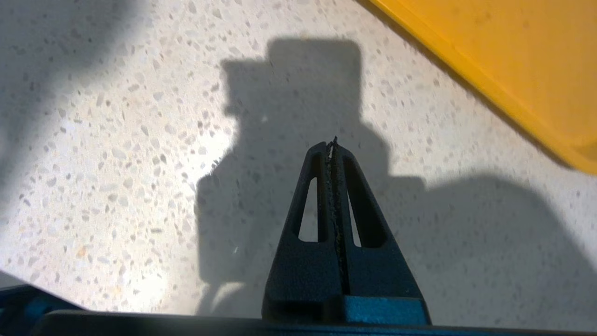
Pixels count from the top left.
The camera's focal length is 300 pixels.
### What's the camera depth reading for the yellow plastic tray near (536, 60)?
0.162 meters.

